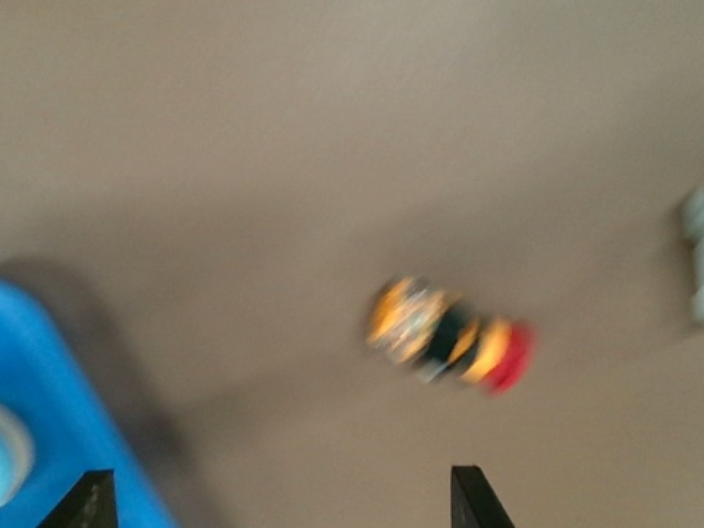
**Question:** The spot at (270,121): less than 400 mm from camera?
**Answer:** Yes

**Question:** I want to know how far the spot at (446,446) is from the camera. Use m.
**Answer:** Roughly 0.339 m

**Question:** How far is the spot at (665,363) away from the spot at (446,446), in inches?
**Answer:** Roughly 5.6 in

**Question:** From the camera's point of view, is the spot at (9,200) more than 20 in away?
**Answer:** No

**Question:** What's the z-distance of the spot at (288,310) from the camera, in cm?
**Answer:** Roughly 30.4 cm

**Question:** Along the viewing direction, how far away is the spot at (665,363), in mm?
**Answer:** Roughly 350 mm

